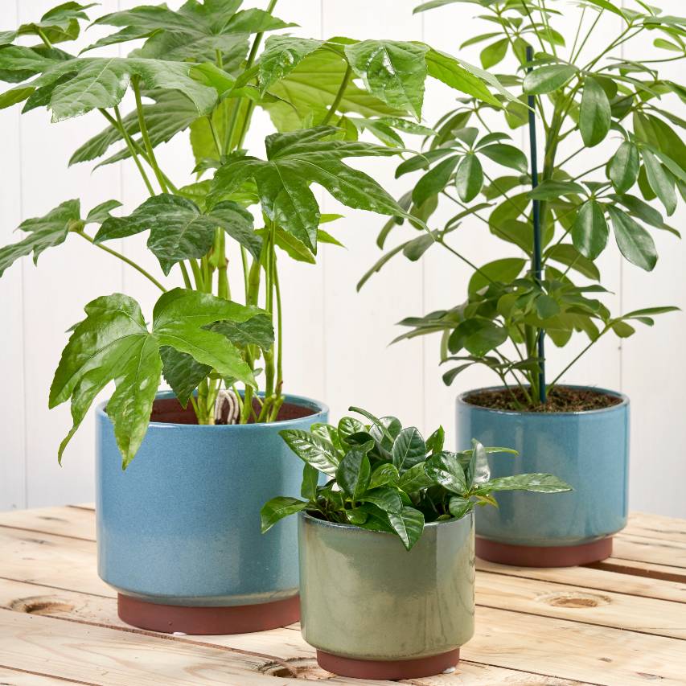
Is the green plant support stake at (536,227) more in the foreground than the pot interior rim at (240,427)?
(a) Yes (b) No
(b) No
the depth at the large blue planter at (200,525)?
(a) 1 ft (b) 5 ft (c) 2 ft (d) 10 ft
(b) 5 ft
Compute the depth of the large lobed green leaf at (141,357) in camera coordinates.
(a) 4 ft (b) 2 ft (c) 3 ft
(a) 4 ft
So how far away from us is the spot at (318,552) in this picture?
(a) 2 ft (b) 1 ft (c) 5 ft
(c) 5 ft
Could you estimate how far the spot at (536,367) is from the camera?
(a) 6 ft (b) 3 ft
(a) 6 ft
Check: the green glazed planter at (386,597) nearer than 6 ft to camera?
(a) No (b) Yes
(b) Yes
